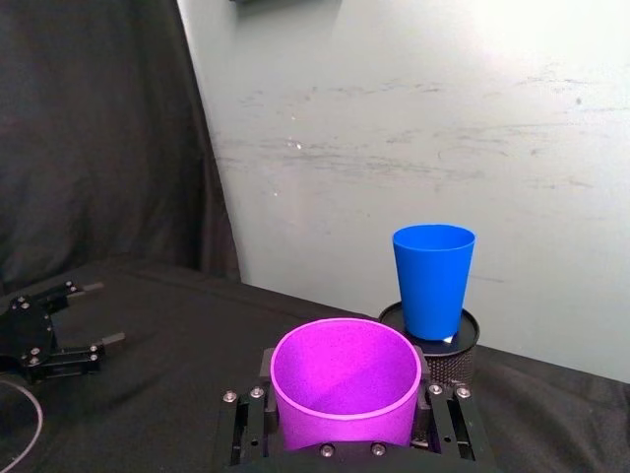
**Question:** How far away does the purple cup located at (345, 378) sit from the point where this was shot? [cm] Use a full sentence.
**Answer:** Seen from the camera, the purple cup located at (345, 378) lies at a depth of 16.3 cm.

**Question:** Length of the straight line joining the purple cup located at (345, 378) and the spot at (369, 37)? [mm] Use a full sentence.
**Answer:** In the real scene, the purple cup located at (345, 378) and the spot at (369, 37) are separated by 656 mm, point to point.

